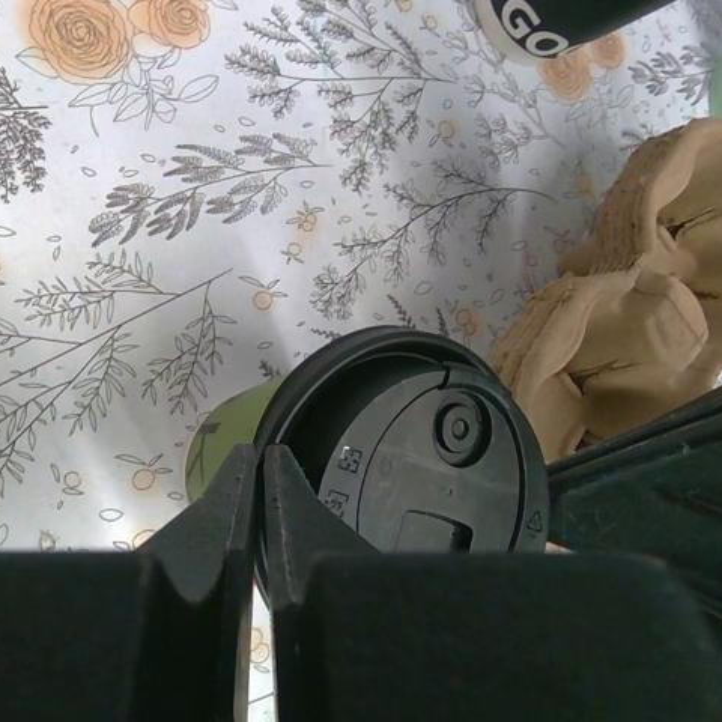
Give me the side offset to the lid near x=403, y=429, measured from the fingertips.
3.3 cm right.
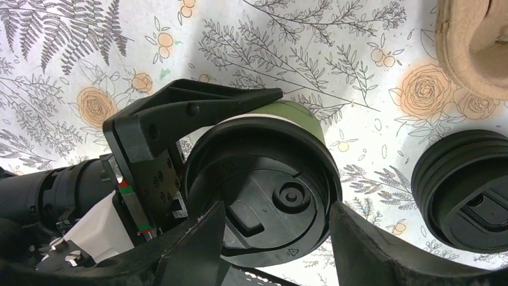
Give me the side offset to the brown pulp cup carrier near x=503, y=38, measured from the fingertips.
14.5 cm right.
